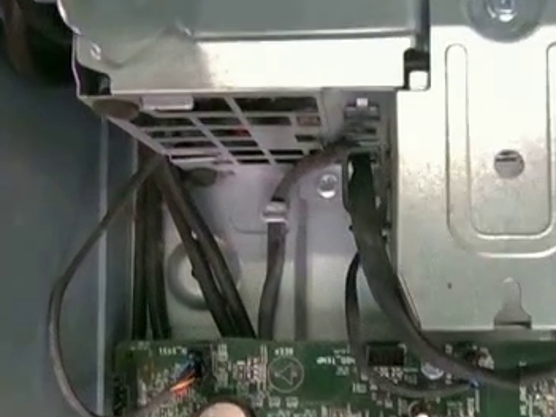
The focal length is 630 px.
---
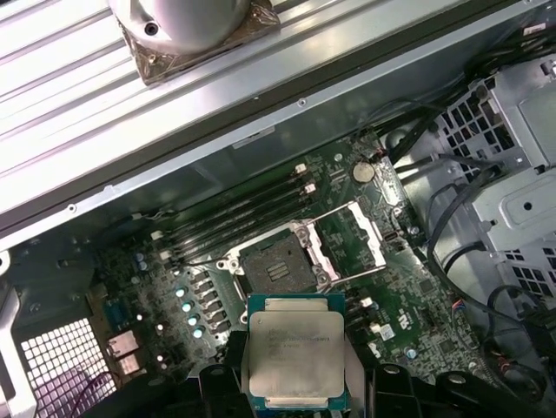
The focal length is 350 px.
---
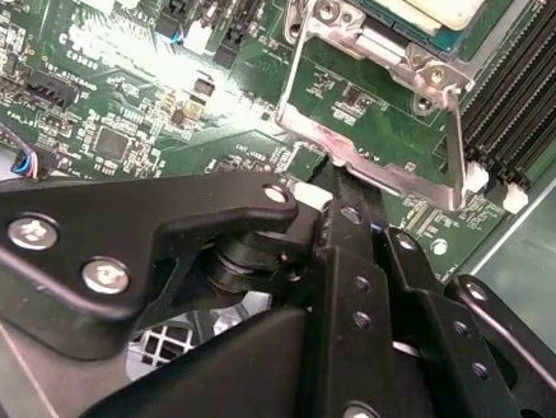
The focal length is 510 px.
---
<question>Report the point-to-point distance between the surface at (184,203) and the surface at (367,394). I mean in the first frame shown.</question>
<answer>Straight line: 9.3 centimetres.</answer>
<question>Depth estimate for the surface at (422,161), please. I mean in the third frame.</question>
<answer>Approximately 20.5 centimetres.</answer>
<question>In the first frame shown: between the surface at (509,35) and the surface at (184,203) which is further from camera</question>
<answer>My answer is the surface at (184,203).</answer>
